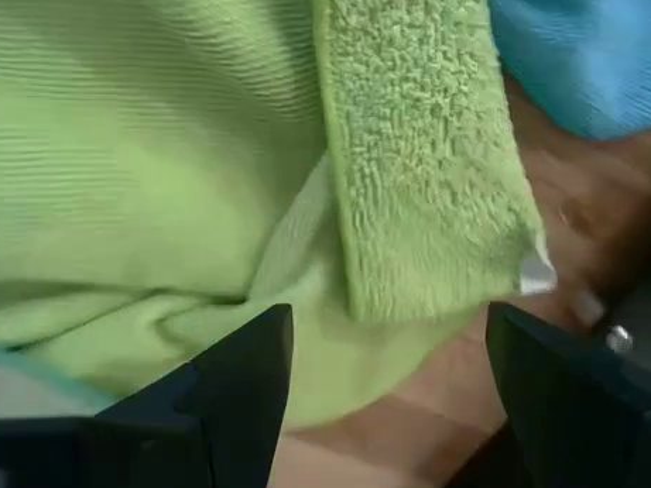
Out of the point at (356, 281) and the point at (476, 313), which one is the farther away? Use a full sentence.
Depth comparison of the point at (356, 281) and the point at (476, 313): the farther is the point at (476, 313).
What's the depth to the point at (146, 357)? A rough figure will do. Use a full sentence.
The point at (146, 357) has a depth from the camera of 6 inches.
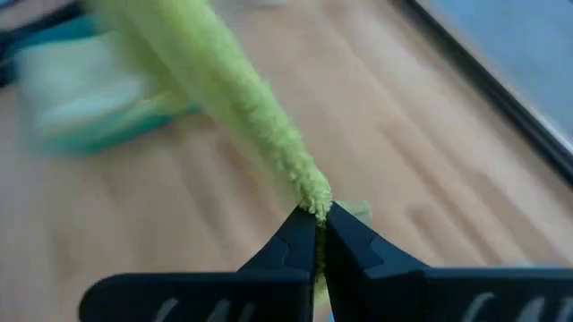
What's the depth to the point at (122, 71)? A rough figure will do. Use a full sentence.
The point at (122, 71) has a depth from the camera of 16 inches.
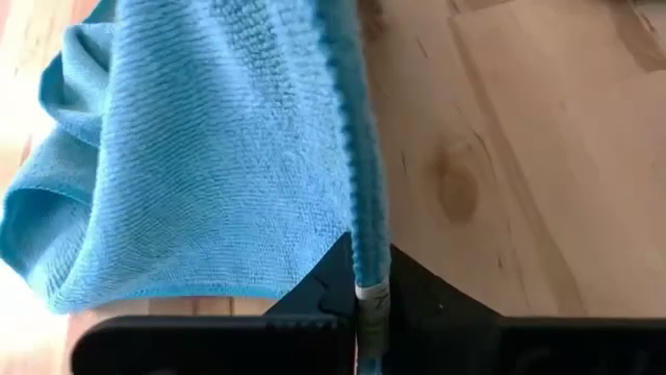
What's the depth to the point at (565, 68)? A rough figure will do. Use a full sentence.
The point at (565, 68) has a depth from the camera of 7 inches.
